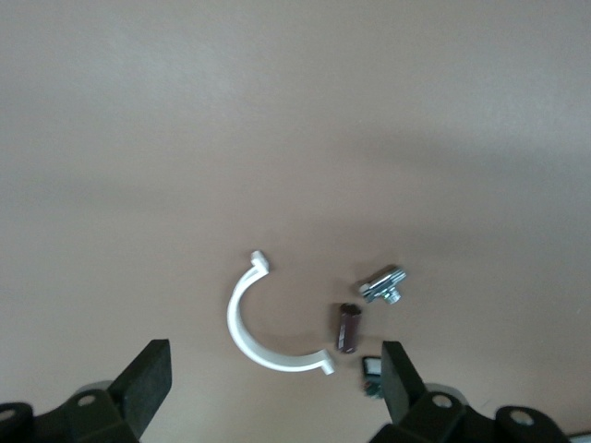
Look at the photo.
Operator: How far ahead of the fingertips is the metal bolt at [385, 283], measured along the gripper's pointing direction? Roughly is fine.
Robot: 290mm
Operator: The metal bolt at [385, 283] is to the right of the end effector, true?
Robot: Yep
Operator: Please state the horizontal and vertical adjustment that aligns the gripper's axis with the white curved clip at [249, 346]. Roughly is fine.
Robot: Left by 57mm / down by 132mm
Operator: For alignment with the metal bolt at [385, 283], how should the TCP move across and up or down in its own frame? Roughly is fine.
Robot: Right by 121mm / down by 38mm
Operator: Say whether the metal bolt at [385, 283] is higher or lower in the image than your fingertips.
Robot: Higher
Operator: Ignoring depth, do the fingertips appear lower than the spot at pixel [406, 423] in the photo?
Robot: Nope
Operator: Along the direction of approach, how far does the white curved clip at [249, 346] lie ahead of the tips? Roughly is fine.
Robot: 315mm
